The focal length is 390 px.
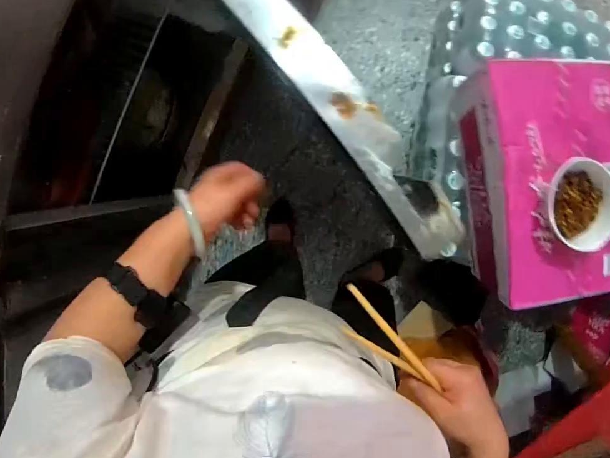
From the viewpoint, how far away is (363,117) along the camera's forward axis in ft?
1.102

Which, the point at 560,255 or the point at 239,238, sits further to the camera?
the point at 239,238

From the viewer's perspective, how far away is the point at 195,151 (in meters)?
1.075

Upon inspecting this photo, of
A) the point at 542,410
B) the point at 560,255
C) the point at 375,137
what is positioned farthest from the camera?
the point at 542,410

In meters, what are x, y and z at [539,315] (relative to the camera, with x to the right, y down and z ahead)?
(0.798, 0.300, 1.112)

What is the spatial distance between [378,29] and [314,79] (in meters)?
0.917

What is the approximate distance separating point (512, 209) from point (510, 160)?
0.064 m

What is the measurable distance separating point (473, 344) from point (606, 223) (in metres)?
0.700

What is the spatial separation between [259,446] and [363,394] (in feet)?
0.332

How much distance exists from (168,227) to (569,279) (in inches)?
20.89

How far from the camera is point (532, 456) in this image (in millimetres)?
429

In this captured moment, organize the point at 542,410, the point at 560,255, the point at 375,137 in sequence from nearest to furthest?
the point at 375,137 → the point at 560,255 → the point at 542,410

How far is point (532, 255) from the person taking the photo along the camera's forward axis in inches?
18.26

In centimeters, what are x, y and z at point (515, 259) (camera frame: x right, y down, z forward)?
(28.6, 4.3, 46.8)

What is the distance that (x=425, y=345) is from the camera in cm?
94.0

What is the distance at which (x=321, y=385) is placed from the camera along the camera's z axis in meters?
0.259

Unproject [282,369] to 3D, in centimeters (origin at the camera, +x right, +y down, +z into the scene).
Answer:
(-1.5, 9.8, 25.7)

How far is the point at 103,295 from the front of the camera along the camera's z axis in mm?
313

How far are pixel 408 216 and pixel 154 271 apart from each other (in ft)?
0.801

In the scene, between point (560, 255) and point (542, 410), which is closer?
point (560, 255)

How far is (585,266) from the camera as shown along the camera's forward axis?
1.487 ft

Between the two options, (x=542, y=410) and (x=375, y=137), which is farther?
(x=542, y=410)

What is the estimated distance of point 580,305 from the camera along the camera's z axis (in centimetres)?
100.4
